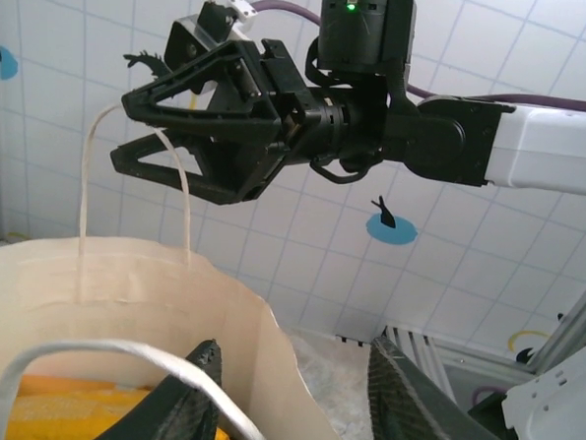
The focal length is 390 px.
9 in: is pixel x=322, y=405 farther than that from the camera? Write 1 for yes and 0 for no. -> 1
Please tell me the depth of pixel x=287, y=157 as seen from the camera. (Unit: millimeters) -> Its depth is about 255 mm.
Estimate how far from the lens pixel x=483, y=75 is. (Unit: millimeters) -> It's 530 mm away.
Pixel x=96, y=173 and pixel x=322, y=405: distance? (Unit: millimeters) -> About 494 mm.
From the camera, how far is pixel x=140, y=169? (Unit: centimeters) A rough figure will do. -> It's about 24 cm away.
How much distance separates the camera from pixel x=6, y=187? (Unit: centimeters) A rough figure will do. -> That's 64 cm.
